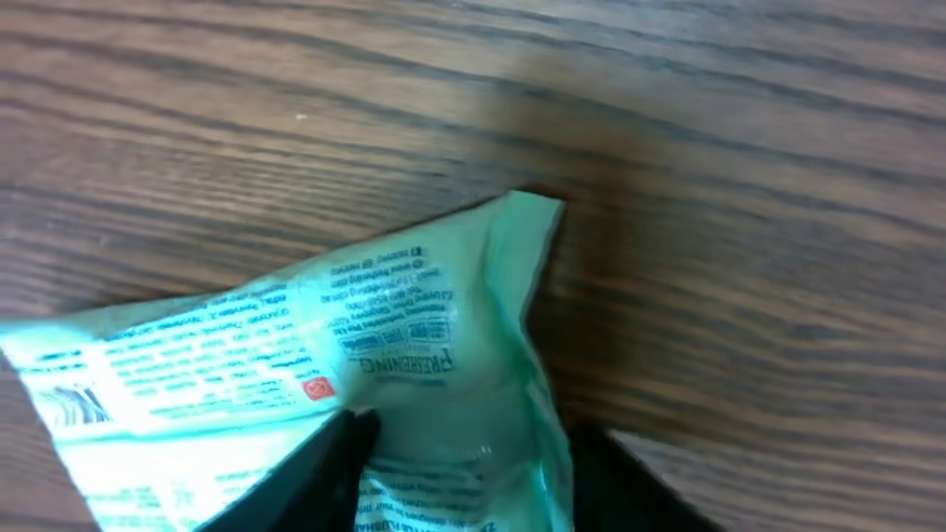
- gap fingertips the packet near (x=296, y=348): 1.5 inches
